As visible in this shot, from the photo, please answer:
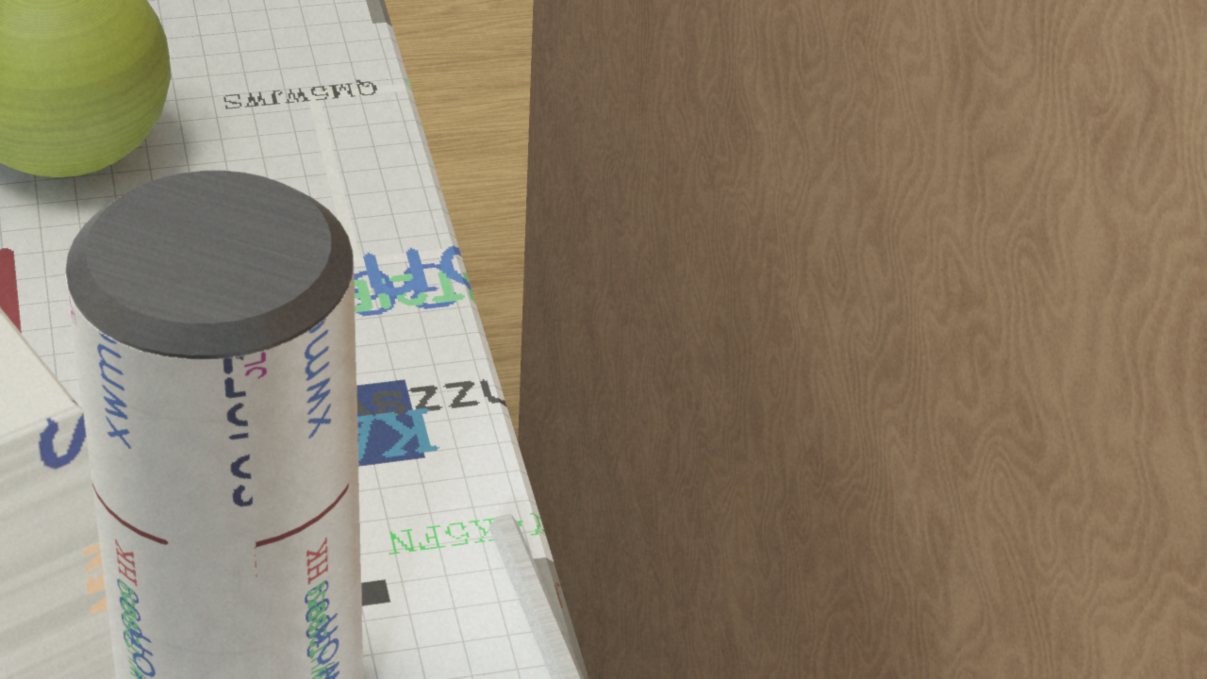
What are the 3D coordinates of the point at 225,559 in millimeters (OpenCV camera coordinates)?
(-72, 42, 480)

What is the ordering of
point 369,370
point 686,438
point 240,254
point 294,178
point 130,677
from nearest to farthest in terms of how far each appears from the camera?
point 240,254 → point 130,677 → point 369,370 → point 294,178 → point 686,438

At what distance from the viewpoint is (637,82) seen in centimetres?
110.6

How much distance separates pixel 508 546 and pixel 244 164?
170 mm

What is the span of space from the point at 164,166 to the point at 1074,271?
0.824 ft

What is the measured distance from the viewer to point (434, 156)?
175.6 centimetres

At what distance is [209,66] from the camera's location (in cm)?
73.5

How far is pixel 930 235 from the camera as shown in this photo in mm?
755

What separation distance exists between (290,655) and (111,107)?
213 mm

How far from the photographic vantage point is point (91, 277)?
1.490 ft

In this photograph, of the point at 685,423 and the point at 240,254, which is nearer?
the point at 240,254

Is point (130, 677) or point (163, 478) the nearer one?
point (163, 478)

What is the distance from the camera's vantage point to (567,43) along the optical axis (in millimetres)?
1246

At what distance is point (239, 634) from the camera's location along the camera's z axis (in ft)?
1.622

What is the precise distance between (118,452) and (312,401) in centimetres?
3.8

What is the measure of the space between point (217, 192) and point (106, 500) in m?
0.064

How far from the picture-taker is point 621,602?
4.185 feet

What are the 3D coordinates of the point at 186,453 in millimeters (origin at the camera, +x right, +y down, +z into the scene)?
(-77, 21, 461)

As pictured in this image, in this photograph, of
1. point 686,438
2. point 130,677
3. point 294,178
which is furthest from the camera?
point 686,438

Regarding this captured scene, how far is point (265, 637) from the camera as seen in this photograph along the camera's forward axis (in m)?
0.497

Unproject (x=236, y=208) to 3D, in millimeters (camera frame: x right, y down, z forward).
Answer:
(-69, -25, 471)

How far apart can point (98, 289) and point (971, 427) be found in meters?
0.351

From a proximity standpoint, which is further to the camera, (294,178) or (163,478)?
(294,178)
